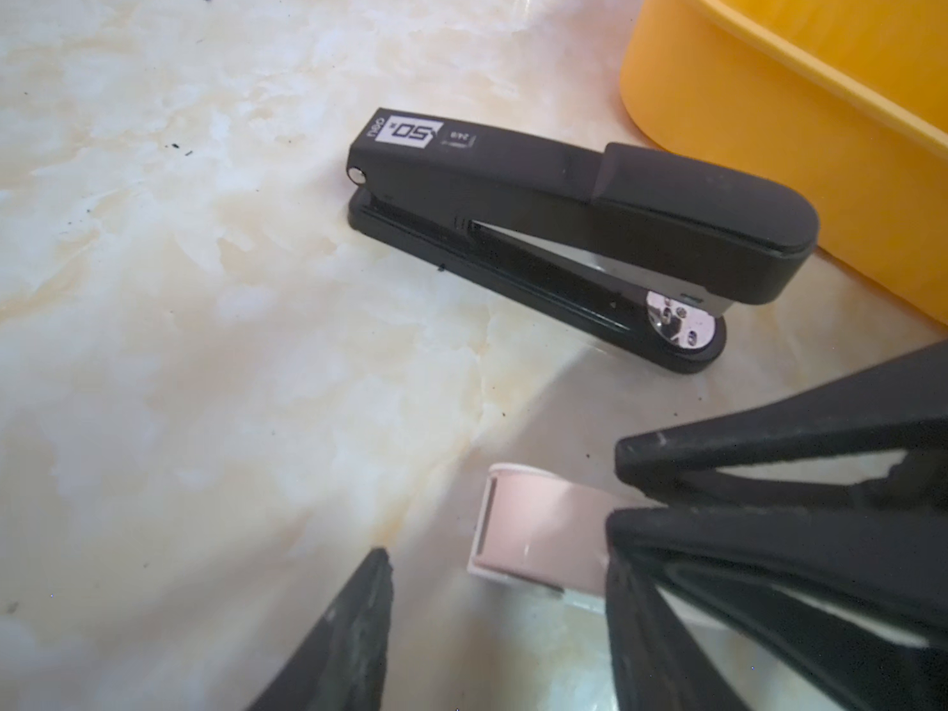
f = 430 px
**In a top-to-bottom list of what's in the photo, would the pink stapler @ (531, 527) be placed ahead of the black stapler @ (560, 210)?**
no

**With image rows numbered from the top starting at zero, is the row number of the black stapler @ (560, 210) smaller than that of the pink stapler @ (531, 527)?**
yes

